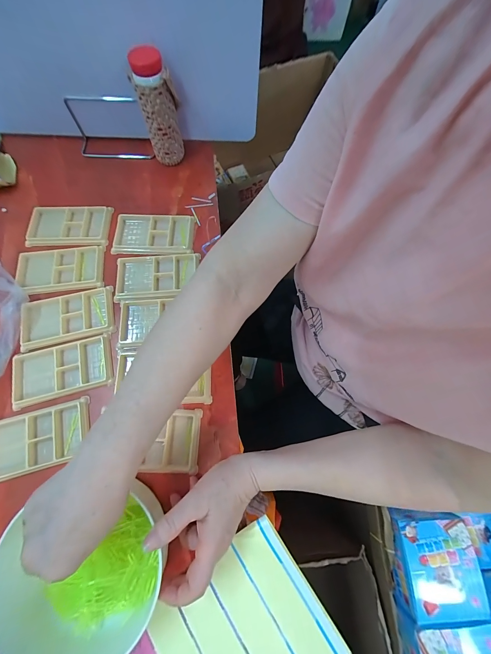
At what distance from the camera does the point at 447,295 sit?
0.592 ft

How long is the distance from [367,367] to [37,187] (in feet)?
2.080

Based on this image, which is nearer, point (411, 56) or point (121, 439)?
point (411, 56)

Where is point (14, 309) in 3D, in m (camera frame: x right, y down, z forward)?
(-0.341, -0.026, 0.385)

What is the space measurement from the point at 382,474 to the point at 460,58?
12.88 inches

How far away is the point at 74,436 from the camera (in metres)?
0.354

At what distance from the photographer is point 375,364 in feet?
0.908

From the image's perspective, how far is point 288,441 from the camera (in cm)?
59.4

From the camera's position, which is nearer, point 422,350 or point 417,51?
point 417,51

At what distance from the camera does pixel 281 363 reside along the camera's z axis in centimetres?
63.0

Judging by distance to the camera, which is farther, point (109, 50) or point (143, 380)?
point (109, 50)

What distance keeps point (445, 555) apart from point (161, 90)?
3.268 ft

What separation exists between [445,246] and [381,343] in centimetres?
10.7

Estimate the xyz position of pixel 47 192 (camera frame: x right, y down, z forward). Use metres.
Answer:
(-0.358, -0.244, 0.469)

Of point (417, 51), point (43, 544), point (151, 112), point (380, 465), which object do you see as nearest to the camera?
point (417, 51)

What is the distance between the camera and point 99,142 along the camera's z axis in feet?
1.740

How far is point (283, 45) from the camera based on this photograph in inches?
33.80

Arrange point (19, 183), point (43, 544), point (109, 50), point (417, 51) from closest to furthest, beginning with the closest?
point (417, 51)
point (43, 544)
point (109, 50)
point (19, 183)

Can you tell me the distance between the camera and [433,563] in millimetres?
521

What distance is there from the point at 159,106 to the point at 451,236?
48.2cm

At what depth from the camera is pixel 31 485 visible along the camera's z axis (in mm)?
336

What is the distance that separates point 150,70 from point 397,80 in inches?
15.78

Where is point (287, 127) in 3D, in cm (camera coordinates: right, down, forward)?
(16.9, -80.2, 104.7)
